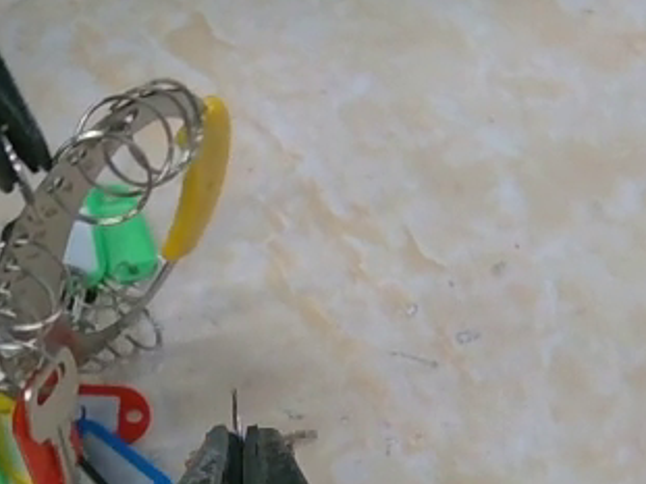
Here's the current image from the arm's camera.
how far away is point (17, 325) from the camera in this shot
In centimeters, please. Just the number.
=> 19.2
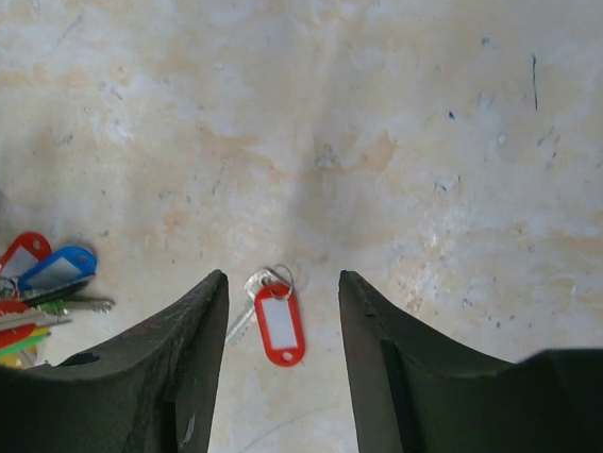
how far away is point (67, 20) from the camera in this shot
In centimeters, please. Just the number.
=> 20.6
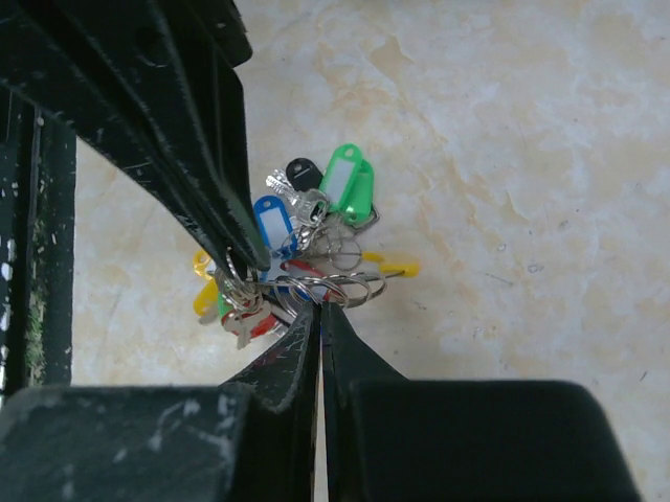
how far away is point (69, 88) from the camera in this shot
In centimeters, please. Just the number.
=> 10.1
